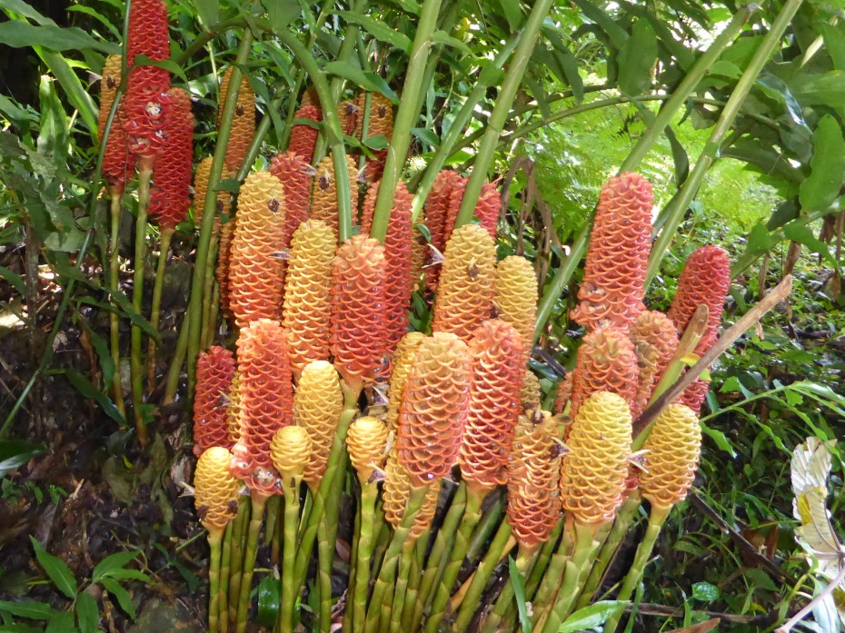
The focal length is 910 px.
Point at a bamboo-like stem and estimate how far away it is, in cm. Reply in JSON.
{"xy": [139, 298], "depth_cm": 149.3}
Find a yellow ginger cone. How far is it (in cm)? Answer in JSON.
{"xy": [258, 251], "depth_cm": 112.4}
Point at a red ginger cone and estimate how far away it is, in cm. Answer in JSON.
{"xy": [262, 402], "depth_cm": 107.3}
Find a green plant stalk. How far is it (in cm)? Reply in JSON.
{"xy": [712, 57], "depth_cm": 107.3}
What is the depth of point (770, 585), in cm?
156.2
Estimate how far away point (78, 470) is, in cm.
157.8
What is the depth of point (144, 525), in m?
1.504
